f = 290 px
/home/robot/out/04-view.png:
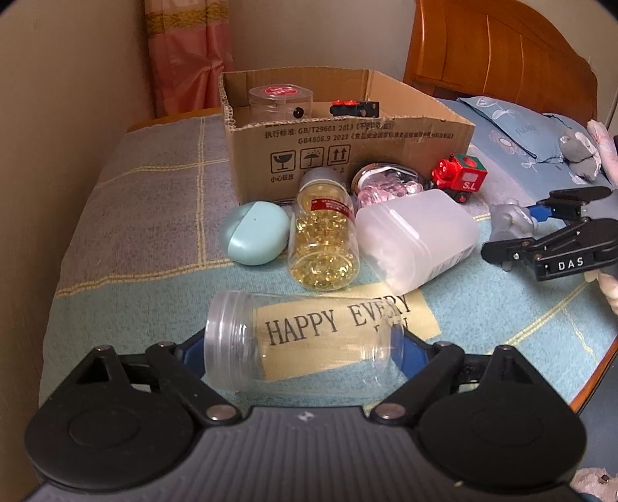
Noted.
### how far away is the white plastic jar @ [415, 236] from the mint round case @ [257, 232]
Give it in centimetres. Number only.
10.7

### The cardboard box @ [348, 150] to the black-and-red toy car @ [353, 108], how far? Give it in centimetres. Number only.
13.3

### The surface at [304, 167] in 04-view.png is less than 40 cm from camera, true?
yes

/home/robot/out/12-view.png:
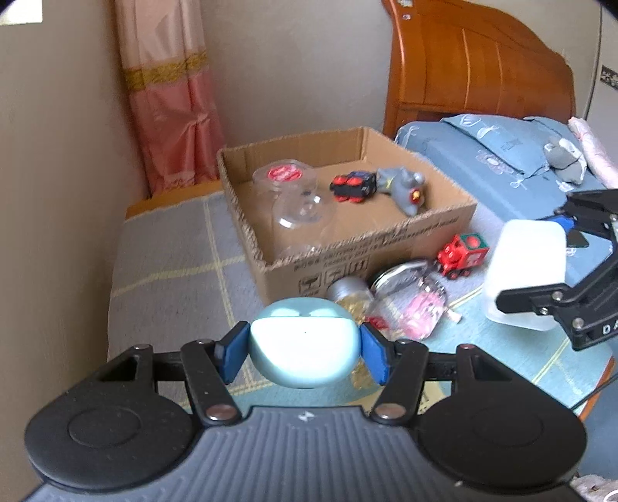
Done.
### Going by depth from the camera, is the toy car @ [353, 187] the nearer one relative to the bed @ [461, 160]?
yes

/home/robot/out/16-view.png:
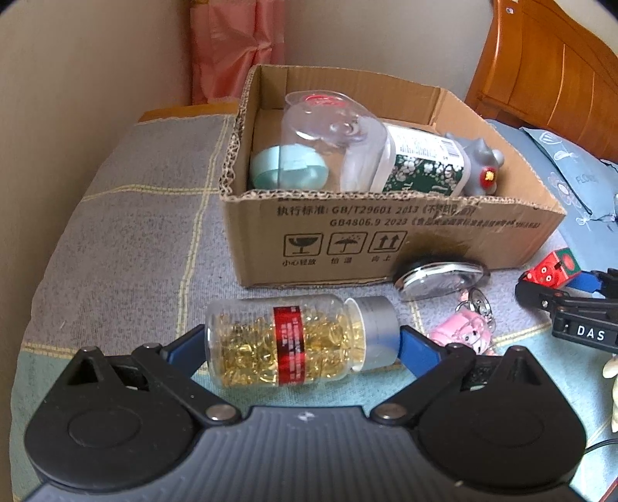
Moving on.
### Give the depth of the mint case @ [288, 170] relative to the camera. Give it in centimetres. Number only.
19.7

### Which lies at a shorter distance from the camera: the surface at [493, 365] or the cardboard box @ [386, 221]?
surface at [493, 365]

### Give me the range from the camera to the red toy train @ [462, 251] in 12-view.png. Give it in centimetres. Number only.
27.4

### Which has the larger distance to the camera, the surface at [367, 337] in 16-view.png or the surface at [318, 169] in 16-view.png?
surface at [318, 169] in 16-view.png

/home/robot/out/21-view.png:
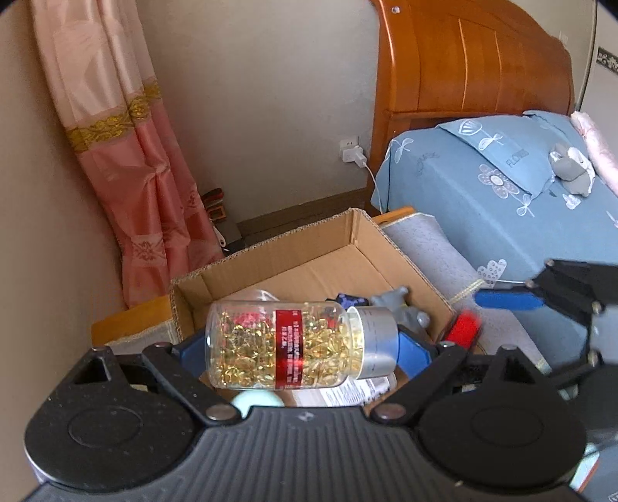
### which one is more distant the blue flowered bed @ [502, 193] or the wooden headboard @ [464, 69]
wooden headboard

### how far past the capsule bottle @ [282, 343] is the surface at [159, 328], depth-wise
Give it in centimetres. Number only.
21.5

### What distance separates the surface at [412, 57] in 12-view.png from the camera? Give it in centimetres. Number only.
81.4

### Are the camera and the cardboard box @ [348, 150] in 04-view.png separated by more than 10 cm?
yes

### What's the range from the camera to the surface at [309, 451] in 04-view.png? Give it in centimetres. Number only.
4.8

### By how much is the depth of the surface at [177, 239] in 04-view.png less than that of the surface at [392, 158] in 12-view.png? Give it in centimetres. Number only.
18.7

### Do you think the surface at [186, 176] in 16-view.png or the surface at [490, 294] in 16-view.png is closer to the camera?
surface at [490, 294] in 16-view.png

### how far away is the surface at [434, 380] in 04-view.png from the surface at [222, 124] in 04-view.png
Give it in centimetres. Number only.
39.8

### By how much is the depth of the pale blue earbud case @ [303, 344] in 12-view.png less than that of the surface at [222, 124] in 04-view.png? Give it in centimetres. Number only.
23.6

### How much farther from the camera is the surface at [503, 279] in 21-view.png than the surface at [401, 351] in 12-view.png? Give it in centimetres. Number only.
50.3

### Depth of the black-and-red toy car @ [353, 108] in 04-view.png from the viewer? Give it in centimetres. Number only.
31.9

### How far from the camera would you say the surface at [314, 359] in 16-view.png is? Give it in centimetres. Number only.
12.0

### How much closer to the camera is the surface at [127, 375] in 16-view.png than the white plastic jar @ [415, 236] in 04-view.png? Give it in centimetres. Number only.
9.7

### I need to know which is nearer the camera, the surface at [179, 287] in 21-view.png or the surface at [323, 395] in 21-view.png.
surface at [323, 395] in 21-view.png

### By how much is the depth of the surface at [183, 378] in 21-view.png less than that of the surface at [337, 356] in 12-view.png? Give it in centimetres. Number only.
5.2

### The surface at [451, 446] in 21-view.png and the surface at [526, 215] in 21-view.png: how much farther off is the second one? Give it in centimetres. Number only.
57.3

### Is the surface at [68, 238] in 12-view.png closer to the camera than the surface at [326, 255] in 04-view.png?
no

